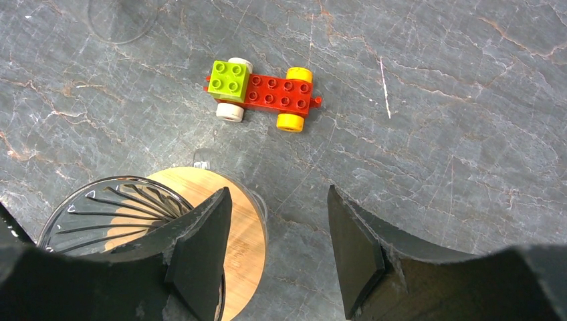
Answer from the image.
The range from the camera to the spot at pixel (189, 307) is 0.082m.
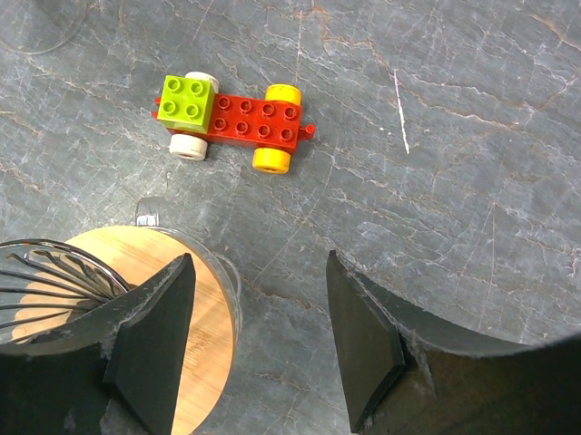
The range from the camera to the spot at pixel (397, 82) is 0.315m.
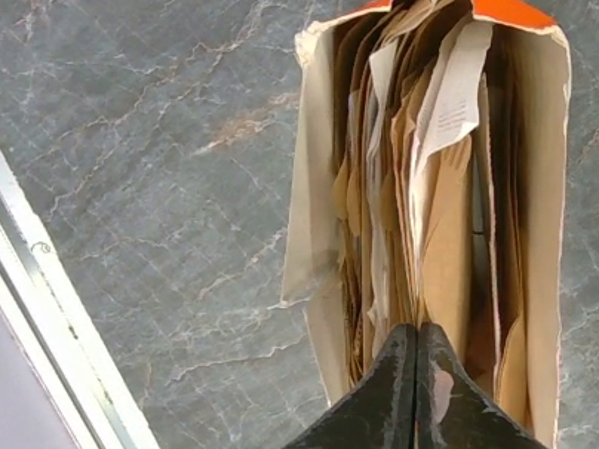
The range from the camera to the spot at pixel (92, 27) is 0.287m.
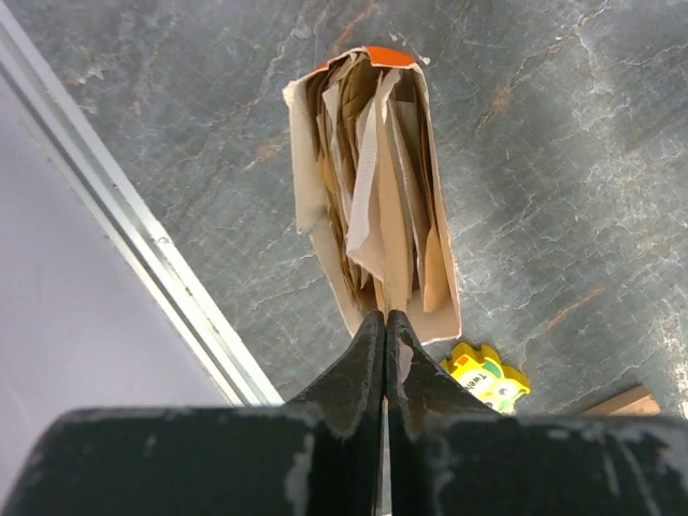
The range from the camera to the spot at pixel (291, 72) is 0.315m.
